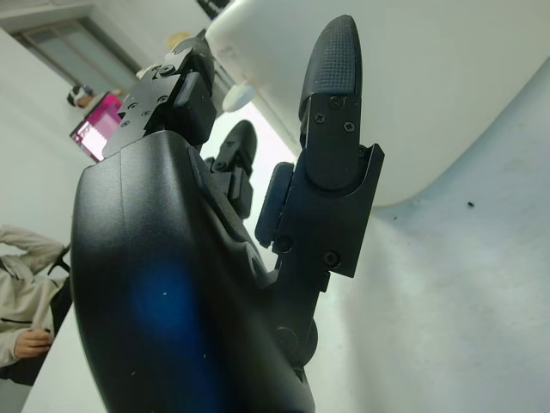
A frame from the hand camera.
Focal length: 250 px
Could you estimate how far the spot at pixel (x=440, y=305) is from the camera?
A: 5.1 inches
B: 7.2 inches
A

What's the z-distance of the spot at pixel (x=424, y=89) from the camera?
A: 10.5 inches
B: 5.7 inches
B

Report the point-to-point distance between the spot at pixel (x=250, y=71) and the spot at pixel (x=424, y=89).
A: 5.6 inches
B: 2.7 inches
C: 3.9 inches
C

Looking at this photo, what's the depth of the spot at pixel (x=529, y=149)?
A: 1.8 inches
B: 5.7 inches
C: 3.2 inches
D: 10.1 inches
B

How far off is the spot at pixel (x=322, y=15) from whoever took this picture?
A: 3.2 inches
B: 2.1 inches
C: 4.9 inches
C

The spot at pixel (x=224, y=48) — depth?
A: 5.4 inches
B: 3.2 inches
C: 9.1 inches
A

